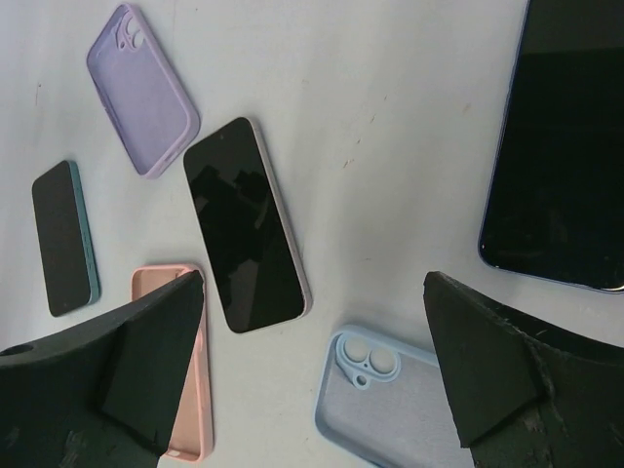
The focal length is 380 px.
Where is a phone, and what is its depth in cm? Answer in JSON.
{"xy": [263, 288], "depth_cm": 26.3}
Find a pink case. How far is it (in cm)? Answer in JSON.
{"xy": [191, 441], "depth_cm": 29.6}
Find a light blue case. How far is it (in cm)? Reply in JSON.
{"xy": [388, 416], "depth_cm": 22.6}
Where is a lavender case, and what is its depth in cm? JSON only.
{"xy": [154, 117], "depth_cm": 32.0}
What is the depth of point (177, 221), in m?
0.309
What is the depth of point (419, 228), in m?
0.220
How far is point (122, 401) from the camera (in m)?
0.089
